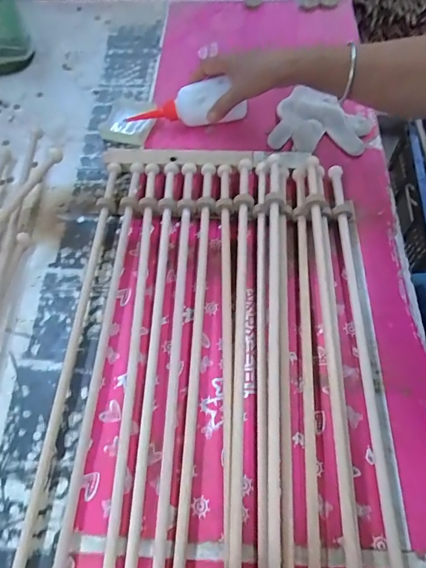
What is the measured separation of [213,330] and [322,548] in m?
0.23

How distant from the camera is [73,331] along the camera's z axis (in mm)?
433

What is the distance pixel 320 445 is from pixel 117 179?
42.6 centimetres

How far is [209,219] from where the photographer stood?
1.614 ft

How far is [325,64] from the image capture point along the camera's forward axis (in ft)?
1.60

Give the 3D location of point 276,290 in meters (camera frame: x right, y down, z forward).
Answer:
(0.075, 0.008, 0.443)

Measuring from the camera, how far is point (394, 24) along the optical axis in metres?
1.36

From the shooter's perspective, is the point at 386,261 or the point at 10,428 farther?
the point at 386,261

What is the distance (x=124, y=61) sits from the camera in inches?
26.70

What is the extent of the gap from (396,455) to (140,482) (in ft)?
0.80

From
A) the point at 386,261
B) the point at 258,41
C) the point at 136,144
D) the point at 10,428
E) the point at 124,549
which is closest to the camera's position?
the point at 124,549

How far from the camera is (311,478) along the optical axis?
35.2cm

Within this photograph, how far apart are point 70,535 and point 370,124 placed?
62.1 cm

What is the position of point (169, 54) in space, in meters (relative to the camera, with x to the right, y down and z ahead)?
(-0.083, -0.440, 0.732)

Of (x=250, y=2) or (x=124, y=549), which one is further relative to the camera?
(x=250, y=2)

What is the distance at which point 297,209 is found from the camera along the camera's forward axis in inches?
18.54

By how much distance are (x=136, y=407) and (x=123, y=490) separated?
7.5cm

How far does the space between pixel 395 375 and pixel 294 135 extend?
36.1cm

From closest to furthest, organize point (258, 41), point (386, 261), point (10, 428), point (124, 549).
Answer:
point (124, 549), point (10, 428), point (386, 261), point (258, 41)

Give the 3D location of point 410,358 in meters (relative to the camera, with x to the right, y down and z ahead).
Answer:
(0.210, 0.079, 0.399)

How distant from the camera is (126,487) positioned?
1.171ft

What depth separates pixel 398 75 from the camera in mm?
425

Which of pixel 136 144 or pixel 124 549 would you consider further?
pixel 136 144
